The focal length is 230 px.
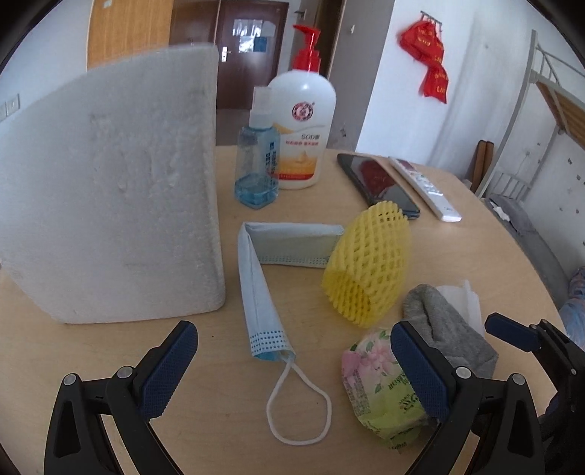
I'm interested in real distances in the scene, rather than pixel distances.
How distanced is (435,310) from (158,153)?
0.207 metres

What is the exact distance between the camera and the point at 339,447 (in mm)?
98

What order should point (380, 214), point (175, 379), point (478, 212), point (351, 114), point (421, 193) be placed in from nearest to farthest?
point (175, 379) < point (380, 214) < point (421, 193) < point (478, 212) < point (351, 114)

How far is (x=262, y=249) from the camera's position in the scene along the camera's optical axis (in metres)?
0.178

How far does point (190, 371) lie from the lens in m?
0.124

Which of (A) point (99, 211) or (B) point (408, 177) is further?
(B) point (408, 177)

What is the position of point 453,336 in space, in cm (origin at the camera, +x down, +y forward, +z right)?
(7.5, 13.7, 12.7)

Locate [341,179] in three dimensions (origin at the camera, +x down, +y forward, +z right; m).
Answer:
(-0.088, 0.335, 0.073)

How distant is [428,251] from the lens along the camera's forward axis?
0.810 ft

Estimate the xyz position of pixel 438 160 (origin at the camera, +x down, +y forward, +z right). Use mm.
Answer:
(-719, 1703, 1297)

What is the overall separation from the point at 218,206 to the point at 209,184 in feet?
0.543

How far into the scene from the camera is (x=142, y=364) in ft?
0.210

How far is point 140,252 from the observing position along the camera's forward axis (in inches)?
3.94

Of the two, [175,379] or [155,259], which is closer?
[175,379]

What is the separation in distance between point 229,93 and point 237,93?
13.0 cm

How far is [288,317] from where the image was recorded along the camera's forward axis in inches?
6.55

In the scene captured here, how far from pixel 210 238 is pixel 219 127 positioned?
297.5cm

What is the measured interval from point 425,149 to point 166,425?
2108 mm

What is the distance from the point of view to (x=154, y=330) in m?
0.140

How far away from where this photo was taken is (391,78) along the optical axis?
3.809ft

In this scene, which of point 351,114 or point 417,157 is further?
point 417,157

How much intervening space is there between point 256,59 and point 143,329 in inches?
157.48

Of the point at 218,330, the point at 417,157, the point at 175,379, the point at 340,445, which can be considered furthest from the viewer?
the point at 417,157
